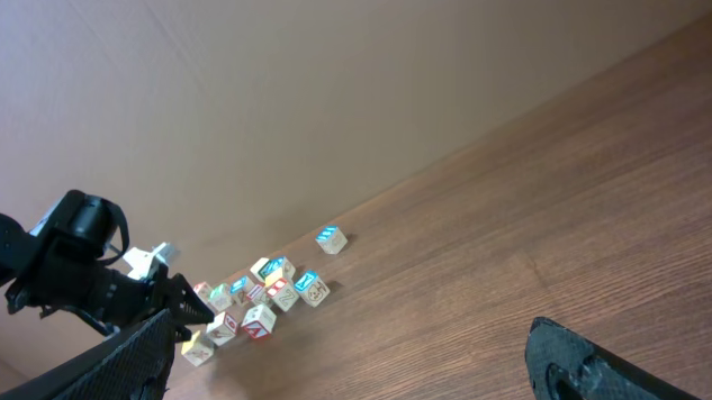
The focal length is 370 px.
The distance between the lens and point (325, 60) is 55 cm.
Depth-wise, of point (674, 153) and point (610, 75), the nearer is point (674, 153).
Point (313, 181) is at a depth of 64 cm.
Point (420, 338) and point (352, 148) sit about 36 cm from each other.
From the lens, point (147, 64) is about 55 cm away.
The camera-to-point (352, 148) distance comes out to 61 cm.
